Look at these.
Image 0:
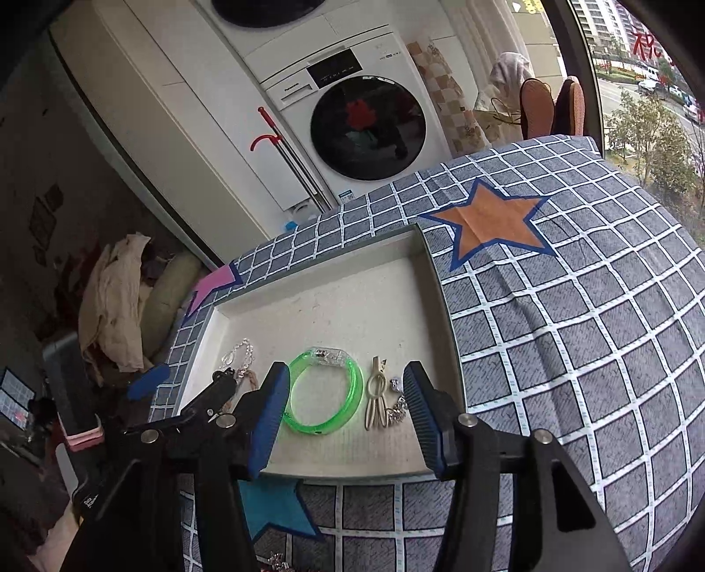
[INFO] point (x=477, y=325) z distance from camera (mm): 190
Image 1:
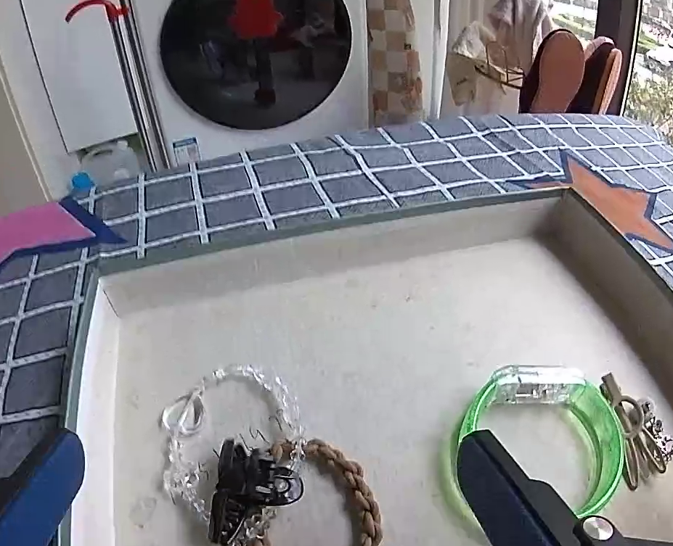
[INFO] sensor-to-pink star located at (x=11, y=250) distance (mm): 282
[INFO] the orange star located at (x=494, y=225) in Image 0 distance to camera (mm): 243
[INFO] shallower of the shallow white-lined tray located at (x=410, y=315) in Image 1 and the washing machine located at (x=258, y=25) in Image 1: shallow white-lined tray
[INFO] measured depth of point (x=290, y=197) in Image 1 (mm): 315
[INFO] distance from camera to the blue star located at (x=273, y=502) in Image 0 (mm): 170
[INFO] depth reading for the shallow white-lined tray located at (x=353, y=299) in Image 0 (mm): 271
